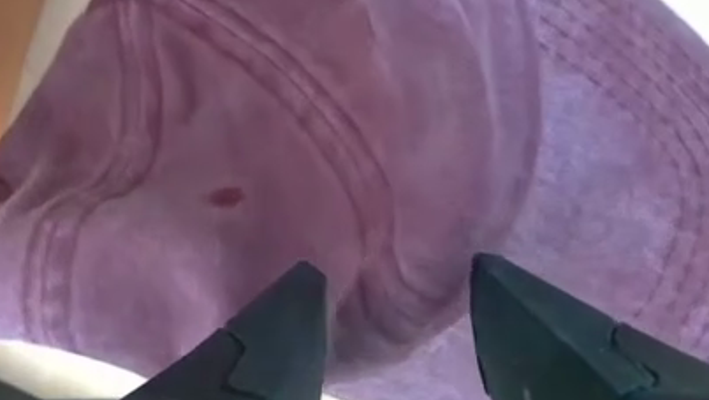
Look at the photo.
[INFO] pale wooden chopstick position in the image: not found
